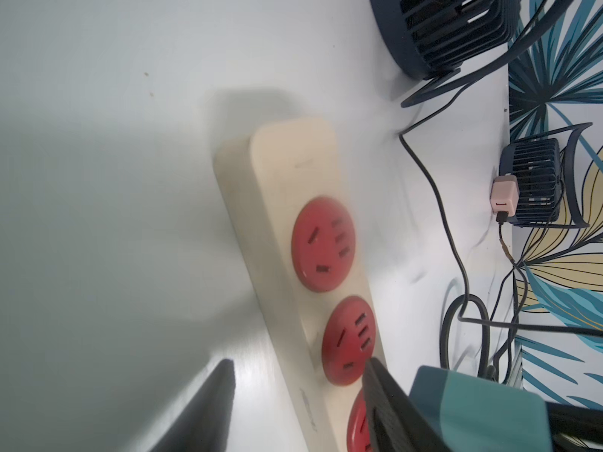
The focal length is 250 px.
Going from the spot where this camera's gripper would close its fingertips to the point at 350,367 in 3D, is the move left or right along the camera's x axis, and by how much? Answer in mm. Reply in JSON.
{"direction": "right", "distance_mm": 23}

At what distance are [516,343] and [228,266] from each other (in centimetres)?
70.3

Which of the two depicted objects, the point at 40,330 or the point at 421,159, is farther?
the point at 421,159

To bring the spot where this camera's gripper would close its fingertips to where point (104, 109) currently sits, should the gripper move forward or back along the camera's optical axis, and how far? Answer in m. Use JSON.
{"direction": "back", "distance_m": 0.018}

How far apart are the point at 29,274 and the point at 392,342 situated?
20.6cm

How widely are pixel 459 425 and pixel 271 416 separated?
0.080 meters

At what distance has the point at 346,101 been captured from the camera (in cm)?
15.7

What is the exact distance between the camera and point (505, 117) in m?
0.459

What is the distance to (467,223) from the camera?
31.5 cm

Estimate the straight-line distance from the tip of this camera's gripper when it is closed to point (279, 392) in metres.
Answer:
0.041

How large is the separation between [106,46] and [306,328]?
0.365 ft

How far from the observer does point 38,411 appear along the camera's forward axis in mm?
69

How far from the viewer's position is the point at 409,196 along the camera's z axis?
21.3cm

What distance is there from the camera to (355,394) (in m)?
0.118

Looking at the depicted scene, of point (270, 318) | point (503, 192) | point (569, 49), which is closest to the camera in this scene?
point (270, 318)

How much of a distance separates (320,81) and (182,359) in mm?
142

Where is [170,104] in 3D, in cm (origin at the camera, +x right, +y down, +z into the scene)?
(-4.7, -4.1, 9.0)

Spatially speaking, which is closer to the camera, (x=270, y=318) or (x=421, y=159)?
(x=270, y=318)

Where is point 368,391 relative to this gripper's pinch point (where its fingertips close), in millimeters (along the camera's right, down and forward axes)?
(24, 3, -8)

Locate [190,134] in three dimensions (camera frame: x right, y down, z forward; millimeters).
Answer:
(-42, -32, 95)

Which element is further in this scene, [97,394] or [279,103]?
[279,103]

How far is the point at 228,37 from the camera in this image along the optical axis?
104mm

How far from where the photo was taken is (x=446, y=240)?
0.270 meters

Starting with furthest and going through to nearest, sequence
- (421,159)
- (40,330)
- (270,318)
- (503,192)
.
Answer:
(503,192)
(421,159)
(270,318)
(40,330)

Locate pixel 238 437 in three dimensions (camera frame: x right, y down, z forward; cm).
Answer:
(-2.7, 8.6, 11.0)

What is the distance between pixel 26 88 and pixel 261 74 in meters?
0.080

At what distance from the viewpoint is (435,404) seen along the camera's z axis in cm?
10.3
